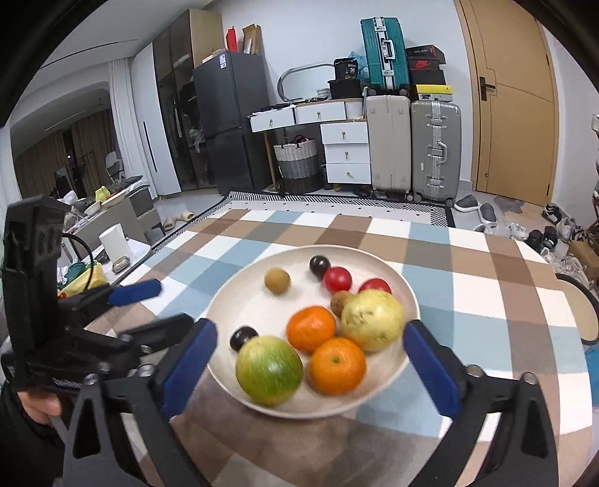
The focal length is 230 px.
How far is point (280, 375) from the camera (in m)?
0.129
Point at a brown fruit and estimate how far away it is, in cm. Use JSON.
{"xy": [277, 281], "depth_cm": 23.6}
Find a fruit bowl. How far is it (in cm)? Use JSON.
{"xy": [242, 301], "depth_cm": 24.2}
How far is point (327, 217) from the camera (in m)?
0.399
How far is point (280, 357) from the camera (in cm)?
13.6
